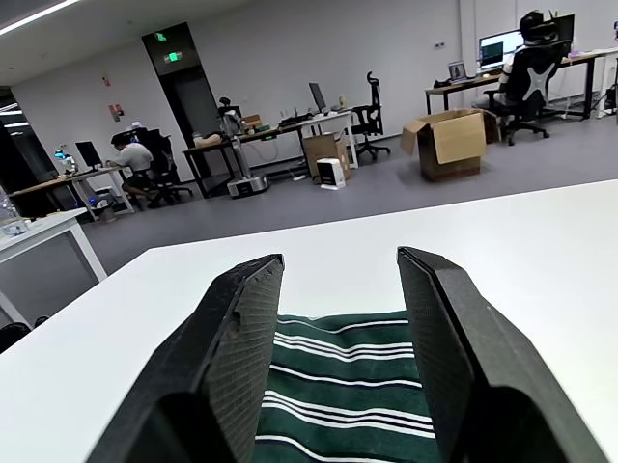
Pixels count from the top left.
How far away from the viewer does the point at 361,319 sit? 0.281 m.
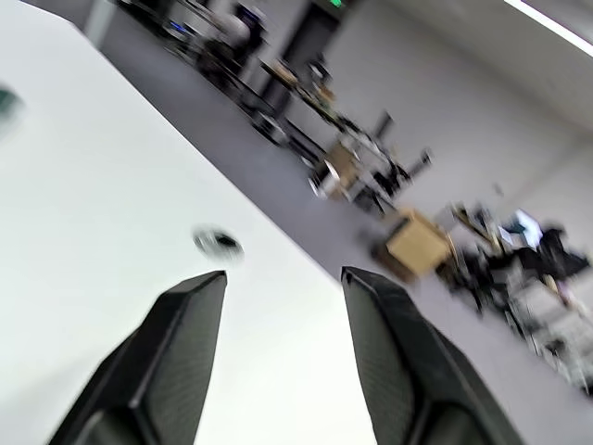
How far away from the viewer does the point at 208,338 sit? 0.087 m.
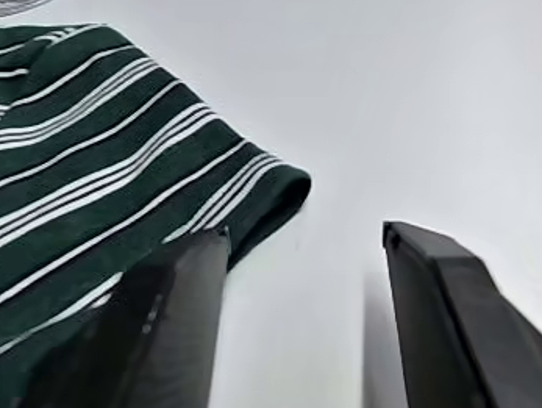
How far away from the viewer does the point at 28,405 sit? 0.062 m.
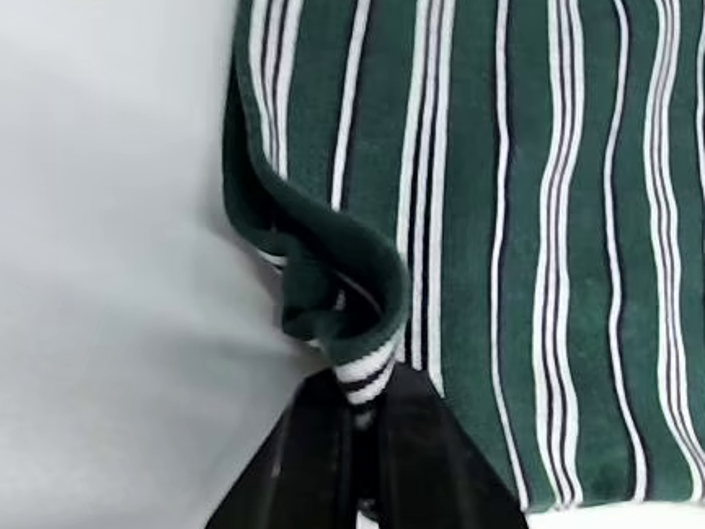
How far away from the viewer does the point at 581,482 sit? 0.119 m.
